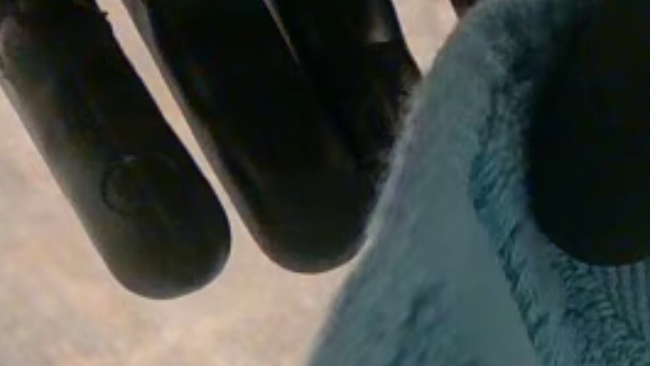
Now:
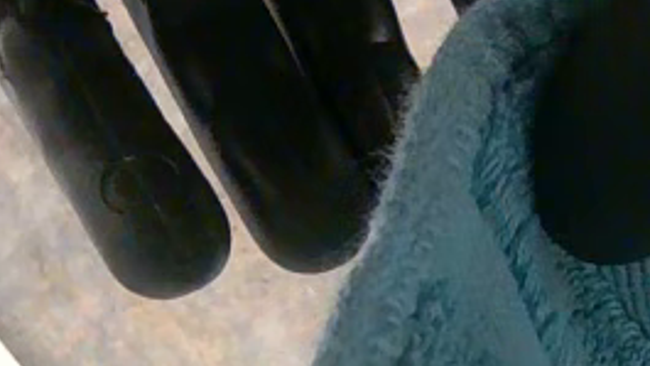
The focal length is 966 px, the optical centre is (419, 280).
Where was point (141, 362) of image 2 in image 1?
[24, 306]
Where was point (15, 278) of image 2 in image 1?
out of view
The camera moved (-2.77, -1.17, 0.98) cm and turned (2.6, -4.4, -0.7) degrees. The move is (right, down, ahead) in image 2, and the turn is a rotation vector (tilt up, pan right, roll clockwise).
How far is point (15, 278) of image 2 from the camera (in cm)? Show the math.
Same point in image 1: out of view, so can't triangulate
Depth by eye ≈ 64.1 cm
